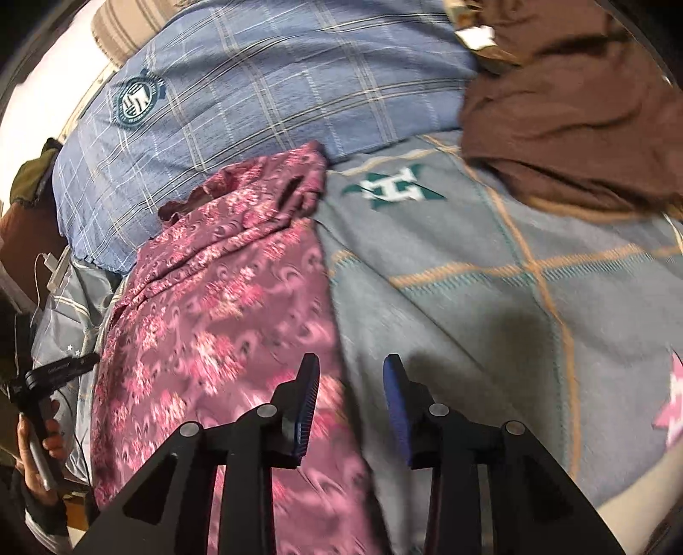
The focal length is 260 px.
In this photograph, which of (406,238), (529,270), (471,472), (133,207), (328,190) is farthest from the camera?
(133,207)

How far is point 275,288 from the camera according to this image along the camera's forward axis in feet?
0.73

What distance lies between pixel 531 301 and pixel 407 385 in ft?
0.36

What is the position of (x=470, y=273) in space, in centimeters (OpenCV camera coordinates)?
(8.6, -1.1, 16.4)

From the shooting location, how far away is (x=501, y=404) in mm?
118

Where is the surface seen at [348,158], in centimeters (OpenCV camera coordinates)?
(0.7, -19.5, 35.4)

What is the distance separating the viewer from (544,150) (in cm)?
15.7

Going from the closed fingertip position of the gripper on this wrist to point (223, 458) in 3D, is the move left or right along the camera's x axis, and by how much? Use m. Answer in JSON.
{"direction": "left", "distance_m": 0.039}

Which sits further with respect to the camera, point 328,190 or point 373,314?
point 328,190

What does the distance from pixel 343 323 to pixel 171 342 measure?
0.634 ft

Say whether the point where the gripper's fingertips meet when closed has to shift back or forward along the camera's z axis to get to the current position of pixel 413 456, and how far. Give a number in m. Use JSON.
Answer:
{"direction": "back", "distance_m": 0.065}

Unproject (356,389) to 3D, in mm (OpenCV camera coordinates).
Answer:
(8, 60, 151)

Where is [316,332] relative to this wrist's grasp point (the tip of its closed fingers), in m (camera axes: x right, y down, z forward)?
(-0.020, -0.008, 0.045)

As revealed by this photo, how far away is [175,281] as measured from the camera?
29.5 cm

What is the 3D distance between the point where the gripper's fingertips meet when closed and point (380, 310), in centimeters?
5.6

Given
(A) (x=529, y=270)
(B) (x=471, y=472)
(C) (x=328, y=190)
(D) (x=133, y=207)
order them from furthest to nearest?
(D) (x=133, y=207)
(C) (x=328, y=190)
(A) (x=529, y=270)
(B) (x=471, y=472)

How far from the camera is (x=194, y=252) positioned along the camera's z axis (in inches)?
11.42

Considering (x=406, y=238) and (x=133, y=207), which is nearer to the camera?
(x=406, y=238)

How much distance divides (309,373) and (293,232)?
0.17 m

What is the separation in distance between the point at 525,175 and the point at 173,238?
49.5cm

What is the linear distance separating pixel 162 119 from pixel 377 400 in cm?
52.5

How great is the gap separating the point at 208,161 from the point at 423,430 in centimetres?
46.1

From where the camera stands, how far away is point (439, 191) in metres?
0.22

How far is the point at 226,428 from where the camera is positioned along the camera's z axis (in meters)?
0.07

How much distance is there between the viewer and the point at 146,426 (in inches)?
7.38

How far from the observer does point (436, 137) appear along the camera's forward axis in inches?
12.12

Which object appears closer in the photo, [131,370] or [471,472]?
[471,472]
